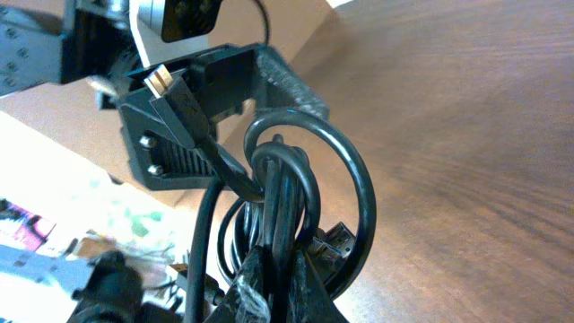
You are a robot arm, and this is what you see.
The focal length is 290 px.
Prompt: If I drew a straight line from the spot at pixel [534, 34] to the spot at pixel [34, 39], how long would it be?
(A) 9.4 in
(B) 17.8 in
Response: (B)

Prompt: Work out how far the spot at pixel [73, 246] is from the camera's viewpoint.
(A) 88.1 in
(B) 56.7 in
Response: (A)

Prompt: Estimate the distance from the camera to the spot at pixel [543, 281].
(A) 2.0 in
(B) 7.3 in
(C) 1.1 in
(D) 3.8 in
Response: (B)

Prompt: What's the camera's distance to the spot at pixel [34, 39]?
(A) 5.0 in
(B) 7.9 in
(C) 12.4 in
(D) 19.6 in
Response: (B)

